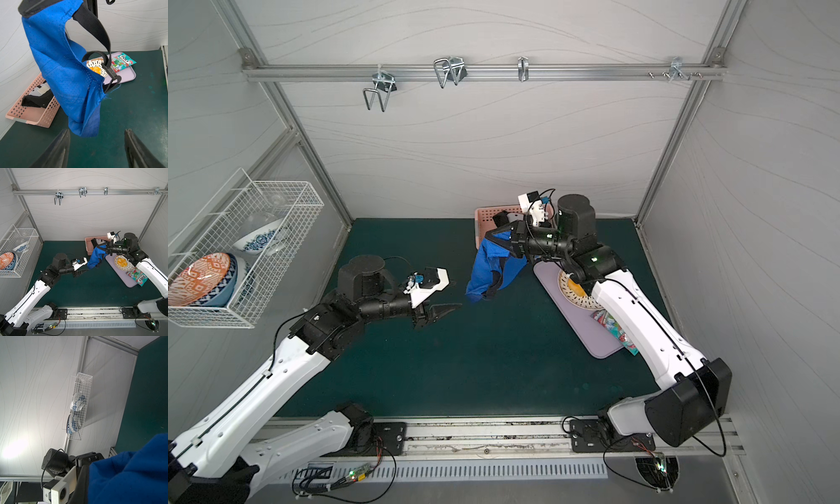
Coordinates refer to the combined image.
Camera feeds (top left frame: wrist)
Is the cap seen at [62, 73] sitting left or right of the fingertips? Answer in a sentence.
To bring the tool in line with the cap seen at [62, 73], nudge it left.

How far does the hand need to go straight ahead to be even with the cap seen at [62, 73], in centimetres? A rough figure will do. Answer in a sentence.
Looking down the gripper's axis, the fingertips are behind the cap seen at [62, 73] by 8 centimetres.

